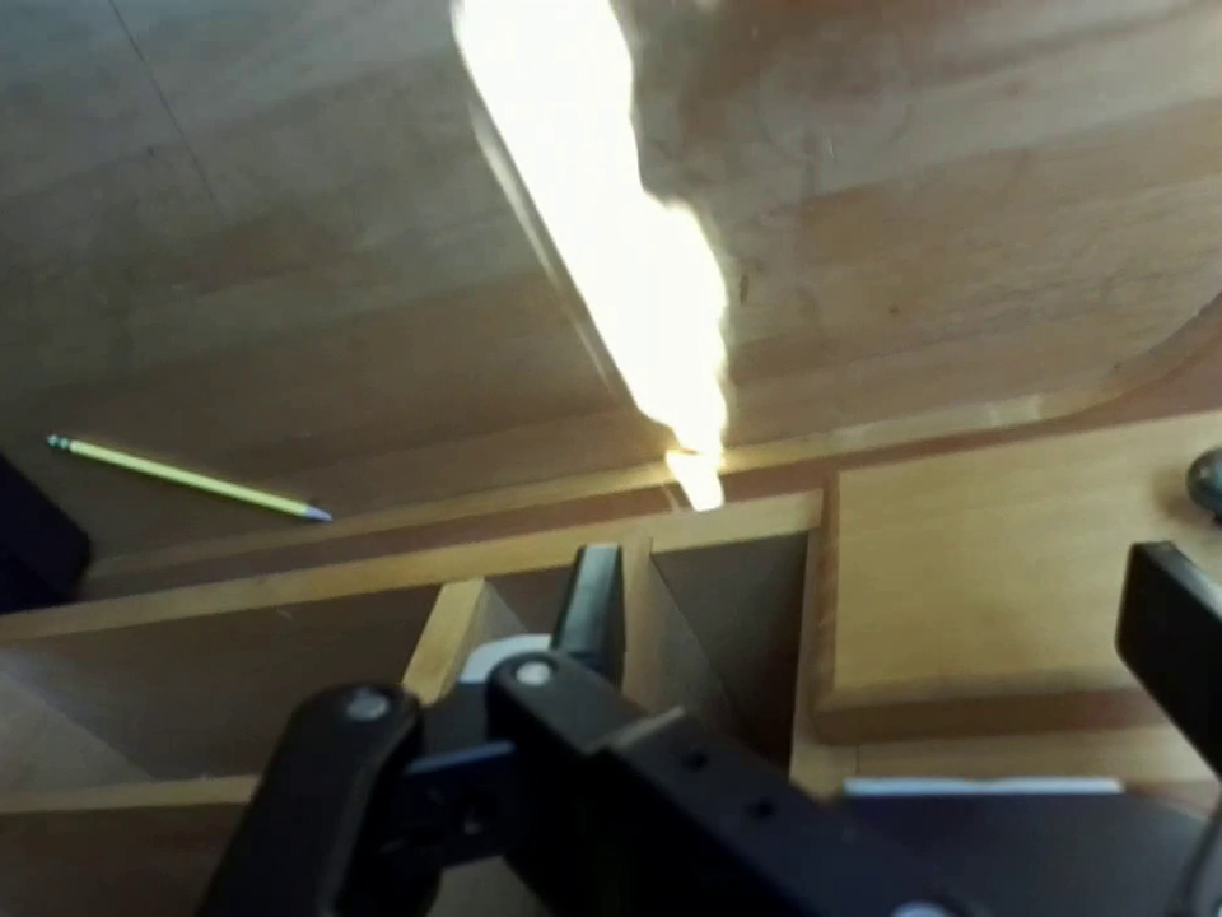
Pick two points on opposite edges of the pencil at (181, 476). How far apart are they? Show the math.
Actual size ≈ 17.4 cm
Opposite edges: (47, 439), (331, 518)
Apparent size = √((331 - 47)² + (518 - 439)²) = 295 px
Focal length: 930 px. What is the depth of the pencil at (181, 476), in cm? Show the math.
Depth = focal length × actual size / apparent size = 930 × 17.4 / 295 = 54.9 cm
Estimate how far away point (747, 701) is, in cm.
36.1
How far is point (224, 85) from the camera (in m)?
0.39
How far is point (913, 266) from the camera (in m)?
0.41
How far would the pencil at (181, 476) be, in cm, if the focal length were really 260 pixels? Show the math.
Depth = focal length × actual size / apparent size = 260 × 17.4 / 295 = 15.3 cm
